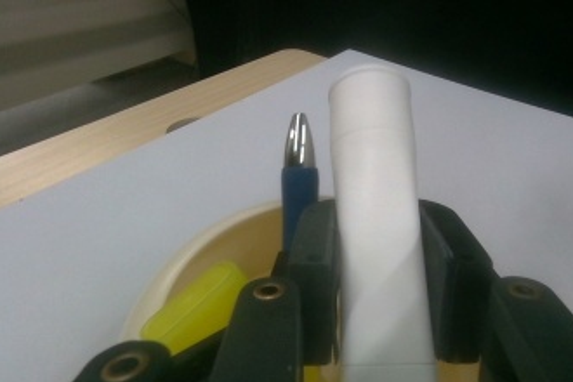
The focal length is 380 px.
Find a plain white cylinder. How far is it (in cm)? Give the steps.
Location: (377, 283)
Endpoints: (341, 242), (419, 239)
Size in pixels = √((419 - 341)² + (242 - 239)²) = 78 px
Physical size ≈ 1.8 cm
Depth = focal length × physical size / size in pixels = 380 × 1.8 / 78 = 8.8 cm
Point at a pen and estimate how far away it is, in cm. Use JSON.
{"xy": [299, 171], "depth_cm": 9.2}
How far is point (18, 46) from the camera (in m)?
1.110
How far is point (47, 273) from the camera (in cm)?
21.0
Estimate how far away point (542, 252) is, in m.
0.249
